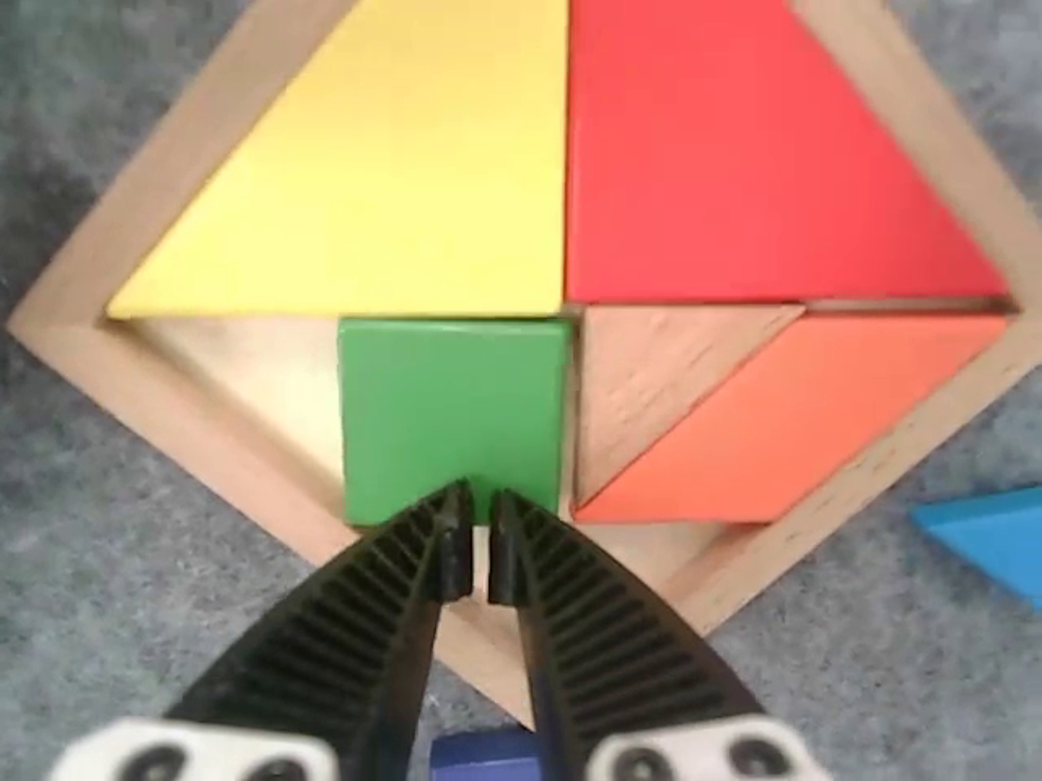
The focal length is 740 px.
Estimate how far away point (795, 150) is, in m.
0.108
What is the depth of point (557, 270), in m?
0.111
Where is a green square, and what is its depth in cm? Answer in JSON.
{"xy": [458, 415], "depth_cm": 11.9}
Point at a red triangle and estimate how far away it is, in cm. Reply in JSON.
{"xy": [733, 147], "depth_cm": 10.7}
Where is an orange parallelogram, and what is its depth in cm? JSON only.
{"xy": [782, 415], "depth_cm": 12.1}
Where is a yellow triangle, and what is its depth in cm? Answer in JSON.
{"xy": [393, 181], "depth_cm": 10.8}
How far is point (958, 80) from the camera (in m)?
0.116
